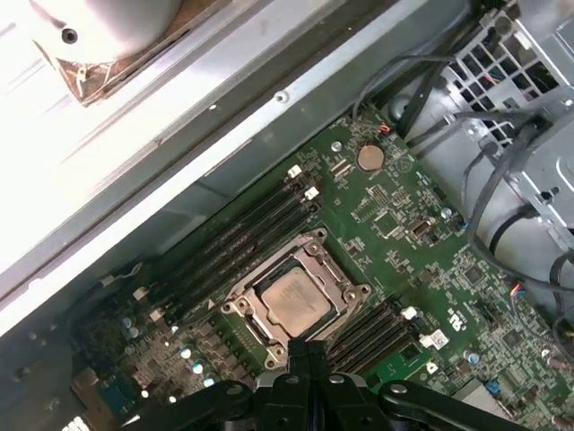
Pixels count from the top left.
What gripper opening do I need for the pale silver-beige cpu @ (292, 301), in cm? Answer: Edge to edge, the pale silver-beige cpu @ (292, 301) spans 4.2 centimetres.
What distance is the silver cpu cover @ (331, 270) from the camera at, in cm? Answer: The silver cpu cover @ (331, 270) sits 27.2 centimetres from the camera.
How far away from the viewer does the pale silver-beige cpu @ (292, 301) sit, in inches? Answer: In camera coordinates, the pale silver-beige cpu @ (292, 301) has a depth of 10.6 inches.
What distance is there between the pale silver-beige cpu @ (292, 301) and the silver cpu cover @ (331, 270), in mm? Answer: The estimated distance from the silver cpu cover @ (331, 270) to the pale silver-beige cpu @ (292, 301) is 37 millimetres.
